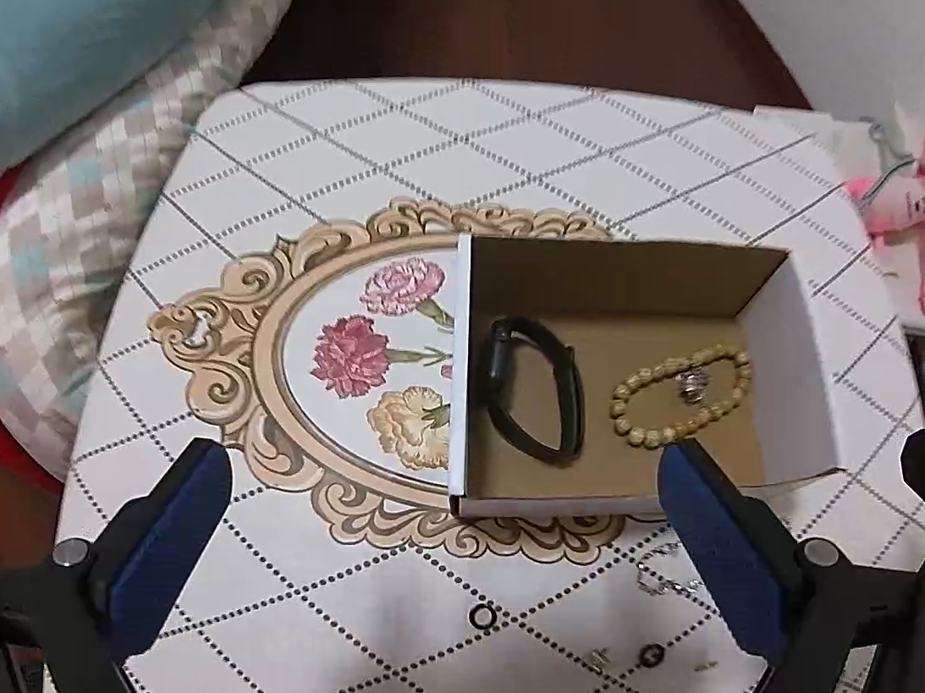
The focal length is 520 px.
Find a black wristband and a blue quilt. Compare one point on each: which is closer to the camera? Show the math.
Black wristband: at (495, 362), depth ≈ 24.3 cm
Blue quilt: at (53, 7), depth ≈ 28.5 cm
Depths: 24.3 < 28.5
Answer: black wristband
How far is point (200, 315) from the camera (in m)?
0.30
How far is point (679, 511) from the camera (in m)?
0.10
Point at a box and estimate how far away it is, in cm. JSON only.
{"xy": [627, 305], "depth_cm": 27.8}
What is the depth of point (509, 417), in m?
0.25
